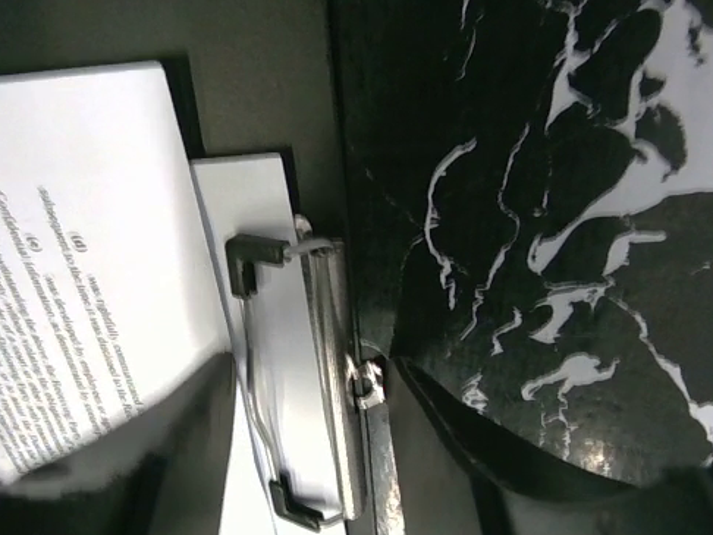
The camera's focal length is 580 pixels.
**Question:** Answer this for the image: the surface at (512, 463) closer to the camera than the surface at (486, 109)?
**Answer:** yes

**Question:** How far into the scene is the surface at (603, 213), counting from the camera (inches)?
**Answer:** I'd say 5.0 inches.

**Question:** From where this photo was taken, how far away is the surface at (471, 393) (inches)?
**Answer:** 6.0 inches or so.

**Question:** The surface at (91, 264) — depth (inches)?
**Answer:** Somewhere near 5.7 inches.

